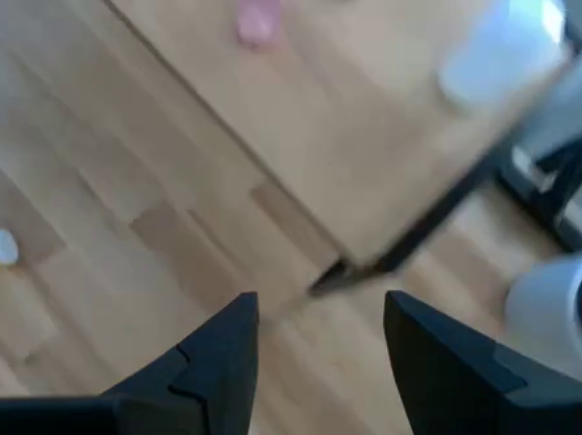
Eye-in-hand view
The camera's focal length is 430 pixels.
(1) Is it left or right that the white cap at (x=1, y=243) needs to move in order to be horizontally centred in the image?
Solution: right
(2) Hey, if I nudge the gripper 40 cm forward, are the fingertips going to end up short of the white cap at (x=1, y=243)?
Solution: No
